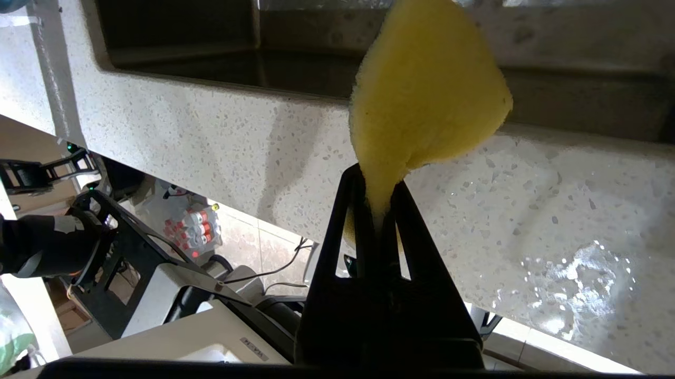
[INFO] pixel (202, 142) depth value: 29 cm
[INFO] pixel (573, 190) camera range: 15 cm
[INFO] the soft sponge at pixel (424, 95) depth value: 10 cm
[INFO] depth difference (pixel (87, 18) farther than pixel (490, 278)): 15 cm
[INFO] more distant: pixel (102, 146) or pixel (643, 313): pixel (102, 146)
